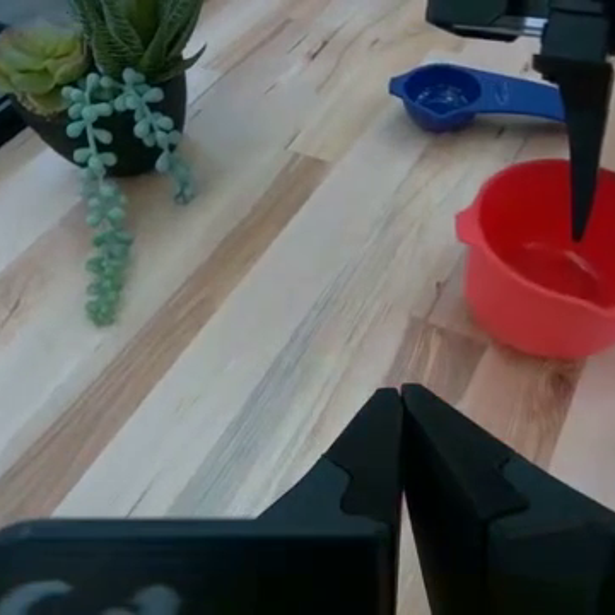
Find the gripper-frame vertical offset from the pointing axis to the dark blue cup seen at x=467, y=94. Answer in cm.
You'd move 6.7 centimeters up.

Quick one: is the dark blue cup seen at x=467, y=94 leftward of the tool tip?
nope

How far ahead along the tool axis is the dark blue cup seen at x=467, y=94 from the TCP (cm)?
The dark blue cup seen at x=467, y=94: 28.6 centimeters.

